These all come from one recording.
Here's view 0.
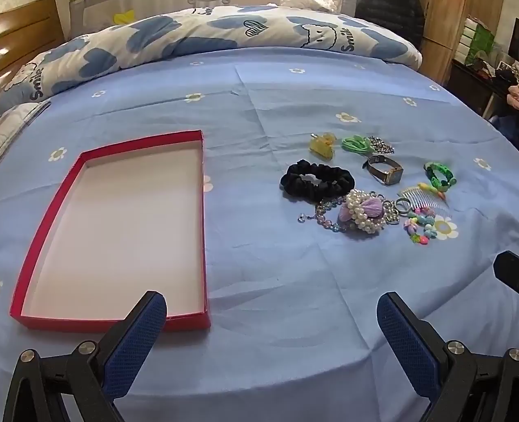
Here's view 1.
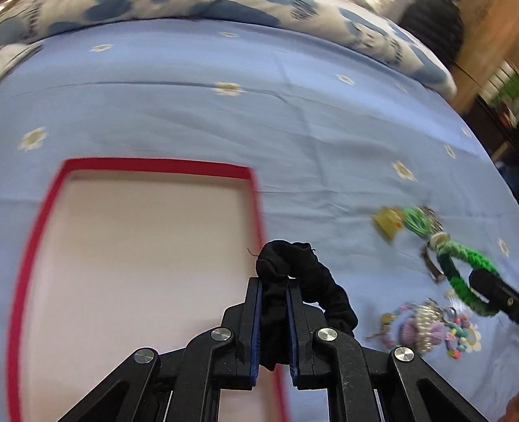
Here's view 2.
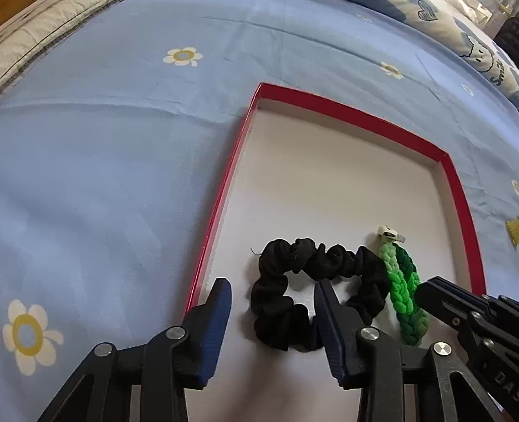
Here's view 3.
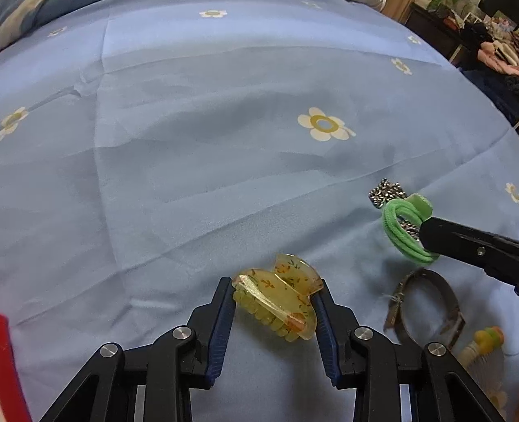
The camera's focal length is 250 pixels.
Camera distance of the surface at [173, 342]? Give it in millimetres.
71 mm

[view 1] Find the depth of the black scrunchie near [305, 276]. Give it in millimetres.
120 mm

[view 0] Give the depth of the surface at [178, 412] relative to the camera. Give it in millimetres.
131 mm

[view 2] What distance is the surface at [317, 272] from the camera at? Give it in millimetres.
132 mm

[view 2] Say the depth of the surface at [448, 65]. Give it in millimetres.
471 mm

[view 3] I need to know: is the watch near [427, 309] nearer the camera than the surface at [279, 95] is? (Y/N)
Y

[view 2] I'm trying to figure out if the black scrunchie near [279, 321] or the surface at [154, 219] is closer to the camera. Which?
the black scrunchie near [279, 321]

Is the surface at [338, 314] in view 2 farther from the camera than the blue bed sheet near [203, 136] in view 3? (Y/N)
N

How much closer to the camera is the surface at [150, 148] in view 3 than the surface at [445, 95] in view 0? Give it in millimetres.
532 mm

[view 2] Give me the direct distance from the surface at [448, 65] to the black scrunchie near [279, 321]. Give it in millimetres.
786 mm

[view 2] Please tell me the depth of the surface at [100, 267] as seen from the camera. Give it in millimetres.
127 mm

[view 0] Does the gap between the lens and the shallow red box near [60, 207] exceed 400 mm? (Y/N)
N

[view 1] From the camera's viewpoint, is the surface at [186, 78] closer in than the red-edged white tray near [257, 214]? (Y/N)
N

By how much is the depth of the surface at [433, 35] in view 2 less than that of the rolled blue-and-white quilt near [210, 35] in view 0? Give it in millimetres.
235 mm

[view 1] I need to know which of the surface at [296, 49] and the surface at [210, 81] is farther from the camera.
the surface at [296, 49]

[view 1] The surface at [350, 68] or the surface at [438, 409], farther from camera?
the surface at [350, 68]

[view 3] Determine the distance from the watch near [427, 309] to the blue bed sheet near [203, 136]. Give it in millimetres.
202 mm

